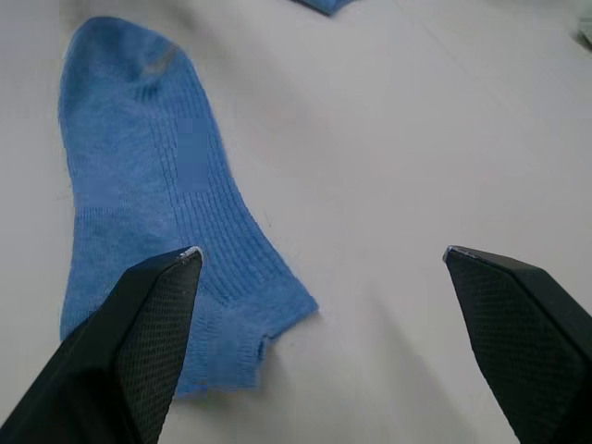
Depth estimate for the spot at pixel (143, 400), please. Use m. 0.063 m.
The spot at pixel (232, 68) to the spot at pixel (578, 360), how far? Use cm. 22.7 cm.
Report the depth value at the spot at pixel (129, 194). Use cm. 16.6 cm.
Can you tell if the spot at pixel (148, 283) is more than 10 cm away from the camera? No.
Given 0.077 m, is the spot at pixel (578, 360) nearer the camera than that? Yes.
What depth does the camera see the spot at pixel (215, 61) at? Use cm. 23.1 cm.
